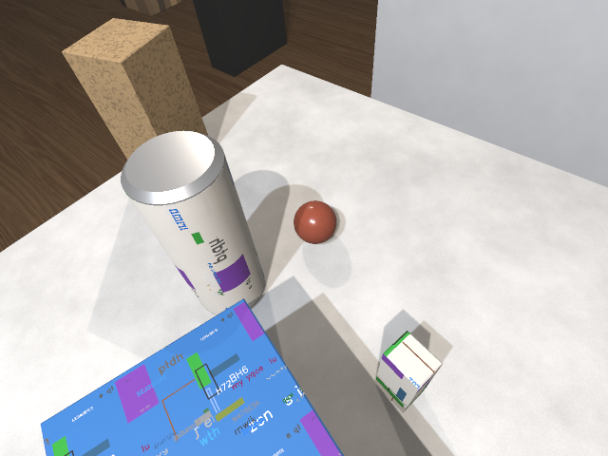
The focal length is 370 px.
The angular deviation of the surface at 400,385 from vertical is 0 deg.
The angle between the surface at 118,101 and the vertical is 0 deg.
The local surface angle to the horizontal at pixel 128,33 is 0 deg.
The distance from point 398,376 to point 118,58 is 11.1 in.
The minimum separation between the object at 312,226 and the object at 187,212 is 1.5 in.
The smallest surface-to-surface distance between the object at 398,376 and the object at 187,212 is 4.0 in.
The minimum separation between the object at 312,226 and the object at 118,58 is 5.1 in.
